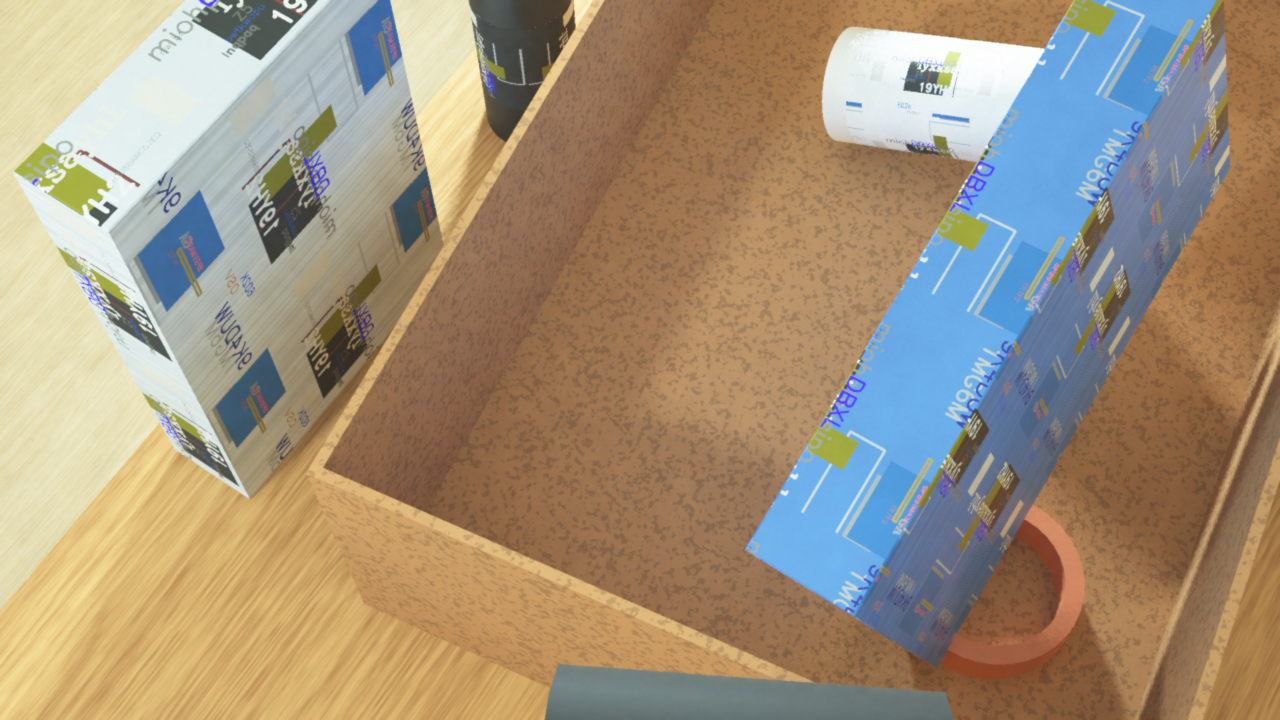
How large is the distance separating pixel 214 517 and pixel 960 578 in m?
0.41

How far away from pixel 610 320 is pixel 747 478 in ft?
0.42

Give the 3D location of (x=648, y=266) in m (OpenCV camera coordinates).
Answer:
(0.005, -0.055, 1.038)

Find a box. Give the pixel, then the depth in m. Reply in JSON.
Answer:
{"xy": [245, 216], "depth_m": 0.817}

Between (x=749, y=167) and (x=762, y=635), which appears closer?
(x=762, y=635)

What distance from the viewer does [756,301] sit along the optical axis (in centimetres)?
102.6

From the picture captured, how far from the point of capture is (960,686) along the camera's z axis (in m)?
0.91

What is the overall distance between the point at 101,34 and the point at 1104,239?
1698 mm

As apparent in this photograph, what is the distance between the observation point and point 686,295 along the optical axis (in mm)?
1028

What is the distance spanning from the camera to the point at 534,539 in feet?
3.14

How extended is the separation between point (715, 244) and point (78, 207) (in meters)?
0.42

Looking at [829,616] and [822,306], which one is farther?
[822,306]

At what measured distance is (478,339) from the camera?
93.8 centimetres

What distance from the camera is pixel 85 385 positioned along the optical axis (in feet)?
6.38

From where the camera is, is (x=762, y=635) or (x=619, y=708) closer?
(x=619, y=708)

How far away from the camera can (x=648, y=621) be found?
2.488ft

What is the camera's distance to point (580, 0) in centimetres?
113.8

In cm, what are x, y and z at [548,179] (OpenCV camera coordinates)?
(-4.9, -9.8, 94.7)
